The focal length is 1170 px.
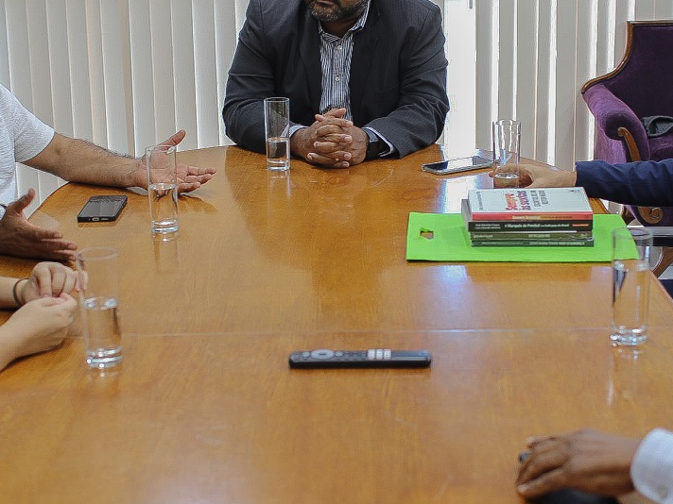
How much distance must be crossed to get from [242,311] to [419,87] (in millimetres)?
1689

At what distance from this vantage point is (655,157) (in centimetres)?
421

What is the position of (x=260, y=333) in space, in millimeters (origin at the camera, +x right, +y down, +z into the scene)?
(-111, 119, 1714)

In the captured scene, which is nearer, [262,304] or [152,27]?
[262,304]

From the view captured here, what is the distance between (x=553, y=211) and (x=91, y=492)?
1.13 m

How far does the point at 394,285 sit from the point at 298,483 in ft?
2.34

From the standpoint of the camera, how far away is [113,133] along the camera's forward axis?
4.68 meters

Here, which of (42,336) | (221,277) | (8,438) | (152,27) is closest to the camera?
(8,438)

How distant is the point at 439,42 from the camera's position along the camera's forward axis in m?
3.43

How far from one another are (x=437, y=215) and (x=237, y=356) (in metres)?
0.86

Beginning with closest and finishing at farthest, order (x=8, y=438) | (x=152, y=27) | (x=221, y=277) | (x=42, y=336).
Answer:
1. (x=8, y=438)
2. (x=42, y=336)
3. (x=221, y=277)
4. (x=152, y=27)

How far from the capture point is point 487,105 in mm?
4692

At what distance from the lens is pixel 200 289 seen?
1943 mm

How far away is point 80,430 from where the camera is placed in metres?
1.40

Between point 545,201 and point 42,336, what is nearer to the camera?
point 42,336

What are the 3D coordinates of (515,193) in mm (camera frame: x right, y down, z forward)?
(343, -111, 2222)

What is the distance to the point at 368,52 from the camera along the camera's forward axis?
3419 mm

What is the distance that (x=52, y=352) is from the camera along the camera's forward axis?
167cm

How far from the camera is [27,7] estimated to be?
4.51 m

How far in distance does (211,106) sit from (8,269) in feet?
8.56

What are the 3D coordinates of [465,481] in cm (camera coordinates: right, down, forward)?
(14, 24, 125)

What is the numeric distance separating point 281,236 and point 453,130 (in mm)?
2648

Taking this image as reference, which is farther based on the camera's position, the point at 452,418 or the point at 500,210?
the point at 500,210
